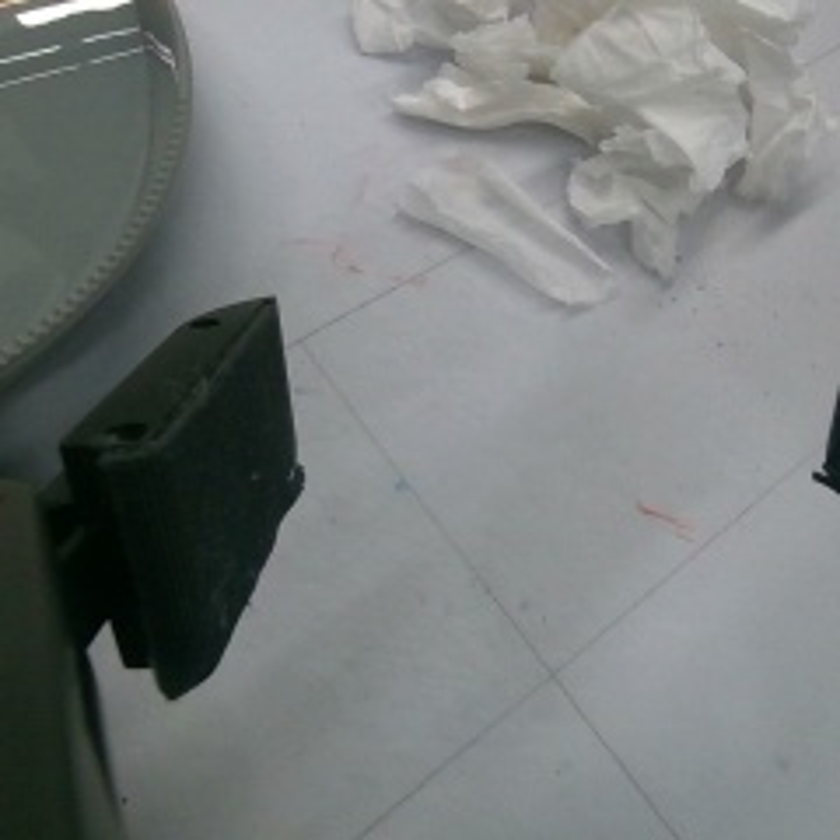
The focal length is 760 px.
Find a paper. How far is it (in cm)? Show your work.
Position in the image: (463, 201)
Edges: (421, 173), (611, 285)
Size in the image = √((611 − 421)² + (285 − 173)²) = 221 px
Real size ≈ 5.6 cm
Distance = focal length × real size / size in the image = 760 × 5.6 / 221 = 19.3 cm
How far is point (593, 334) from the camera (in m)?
0.18
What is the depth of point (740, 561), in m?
0.16
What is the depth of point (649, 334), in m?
0.18
